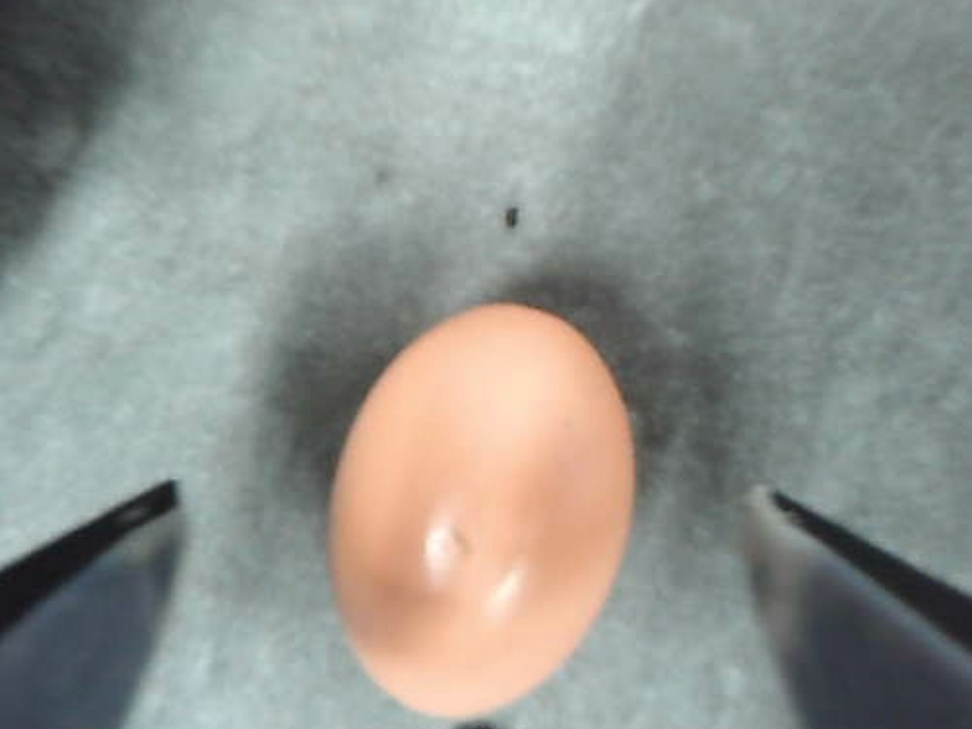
Q: Please report the left/right offset of the egg seen at column 482, row 501 from the gripper. In inches, please. Number only. Positive means right.
A: 0.1
Q: How much up-down offset separates the egg seen at column 482, row 501 from the TCP's approach line in the tool frame, in inches? Number only. Count up as positive.
A: 0.4
